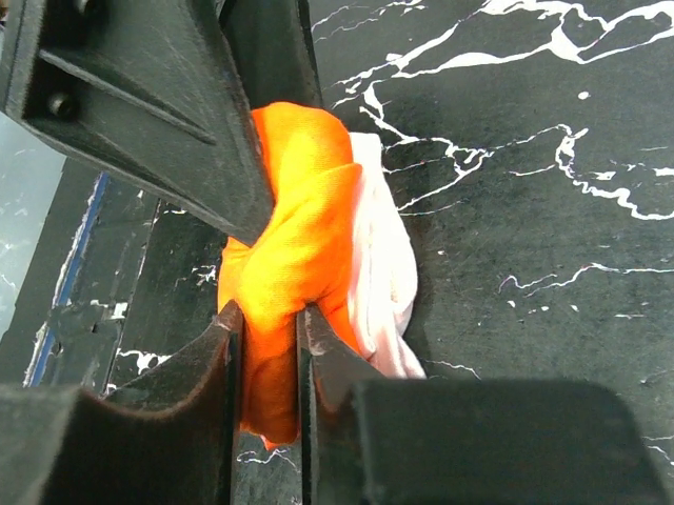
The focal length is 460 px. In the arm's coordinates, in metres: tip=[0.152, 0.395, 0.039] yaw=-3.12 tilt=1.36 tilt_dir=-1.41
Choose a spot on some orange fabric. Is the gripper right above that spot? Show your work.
Orange fabric: pixel (289, 273)
Spot straight below the gripper: (273, 311)
Error right in the picture ~ 0.017 m
Error up in the picture ~ 0.004 m
Picture right, in the arm's axes = (cos(yaw), sin(yaw)) = (cos(-3.12), sin(-3.12)) = (-1.000, -0.022)
Picture up, in the arm's axes = (-sin(yaw), cos(yaw)) = (0.022, -1.000)
Move = error right * picture right + error up * picture up = 0.017 * (-1.000, -0.022) + 0.004 * (0.022, -1.000) = (-0.017, -0.004) m
Target = tip + move = (0.152, 0.395) + (-0.017, -0.004) = (0.135, 0.391) m
Length of the move = sqrt((-0.017)**2 + (-0.004)**2) = 0.017 m
Lined up (within 0.02 m)? 0.017 < 0.02, so yes
